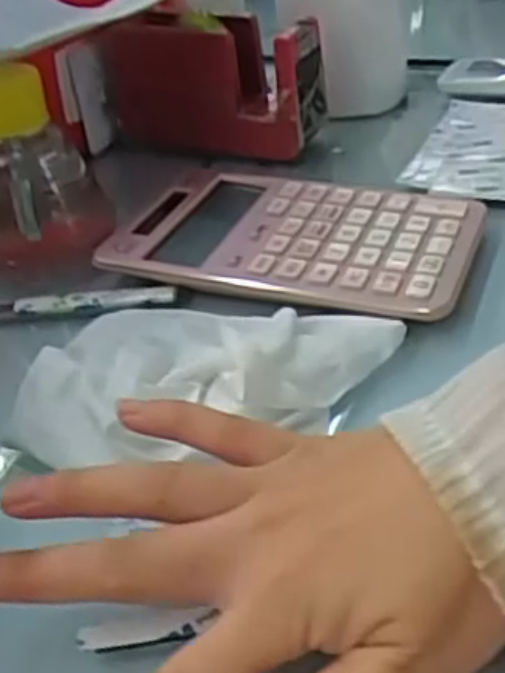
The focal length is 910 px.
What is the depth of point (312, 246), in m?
0.458
